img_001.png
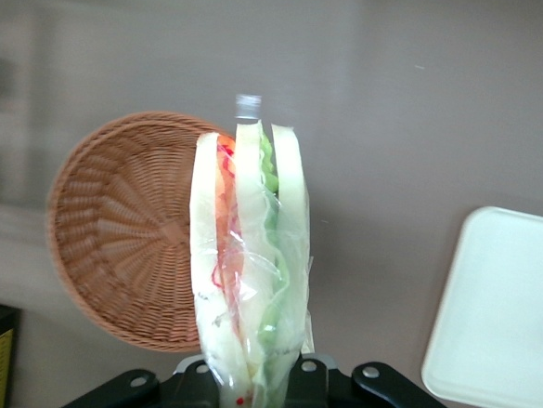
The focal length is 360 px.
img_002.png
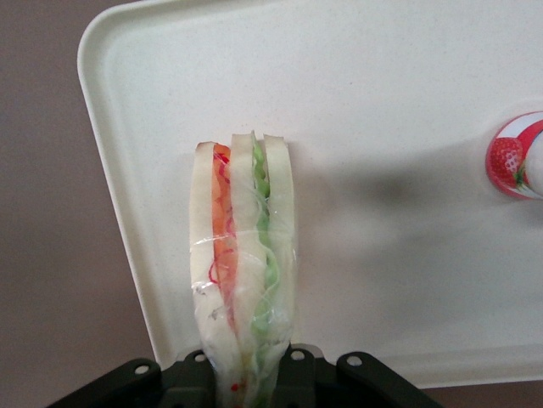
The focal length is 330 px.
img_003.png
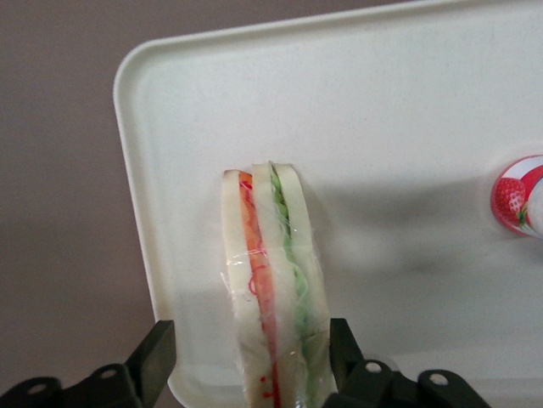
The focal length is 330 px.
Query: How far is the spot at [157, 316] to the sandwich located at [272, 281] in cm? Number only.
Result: 12.4
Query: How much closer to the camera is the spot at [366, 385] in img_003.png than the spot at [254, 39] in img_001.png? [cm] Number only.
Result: 35.0
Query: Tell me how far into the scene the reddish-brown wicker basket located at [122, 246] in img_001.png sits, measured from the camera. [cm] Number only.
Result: 48.6
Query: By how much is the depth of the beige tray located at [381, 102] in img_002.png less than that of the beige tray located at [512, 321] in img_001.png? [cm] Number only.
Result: 26.7
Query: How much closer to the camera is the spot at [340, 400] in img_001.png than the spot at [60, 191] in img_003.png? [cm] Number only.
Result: 13.5
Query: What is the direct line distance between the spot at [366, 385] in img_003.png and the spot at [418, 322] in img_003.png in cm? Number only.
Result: 15.0
